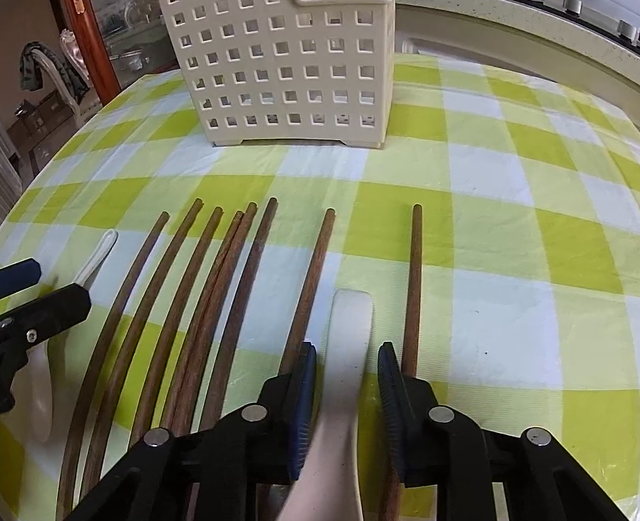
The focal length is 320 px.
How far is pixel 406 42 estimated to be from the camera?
452 millimetres

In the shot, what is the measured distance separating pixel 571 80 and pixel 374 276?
17.68 inches

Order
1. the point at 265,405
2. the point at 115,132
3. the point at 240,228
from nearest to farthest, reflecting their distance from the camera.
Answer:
the point at 265,405
the point at 240,228
the point at 115,132

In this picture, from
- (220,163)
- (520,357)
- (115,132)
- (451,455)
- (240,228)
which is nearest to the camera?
(451,455)

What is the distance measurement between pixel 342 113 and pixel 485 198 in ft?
0.348

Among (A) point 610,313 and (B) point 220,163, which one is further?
(B) point 220,163

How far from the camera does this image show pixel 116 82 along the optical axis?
84.0 centimetres

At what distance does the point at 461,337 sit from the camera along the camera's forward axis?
0.128 meters

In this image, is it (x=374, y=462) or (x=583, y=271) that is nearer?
(x=374, y=462)

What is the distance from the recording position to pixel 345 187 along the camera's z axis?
0.192 metres

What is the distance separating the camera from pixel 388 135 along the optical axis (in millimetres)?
224

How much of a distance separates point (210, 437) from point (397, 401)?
5.3 cm

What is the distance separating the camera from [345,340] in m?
0.127

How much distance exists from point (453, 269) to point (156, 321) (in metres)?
0.155

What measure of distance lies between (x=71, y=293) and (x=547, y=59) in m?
0.563

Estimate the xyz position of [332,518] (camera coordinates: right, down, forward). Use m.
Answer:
(0.002, 0.089, 0.086)

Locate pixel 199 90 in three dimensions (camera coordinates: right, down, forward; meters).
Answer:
(-0.089, -0.123, 0.198)

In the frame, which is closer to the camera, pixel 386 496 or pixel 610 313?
pixel 386 496

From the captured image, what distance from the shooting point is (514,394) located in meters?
0.109

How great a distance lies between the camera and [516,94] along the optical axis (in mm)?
266

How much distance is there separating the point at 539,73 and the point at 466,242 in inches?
15.84

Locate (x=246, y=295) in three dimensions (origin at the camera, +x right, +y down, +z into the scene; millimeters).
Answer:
(-36, 17, 153)

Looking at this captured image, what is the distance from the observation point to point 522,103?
0.829 feet
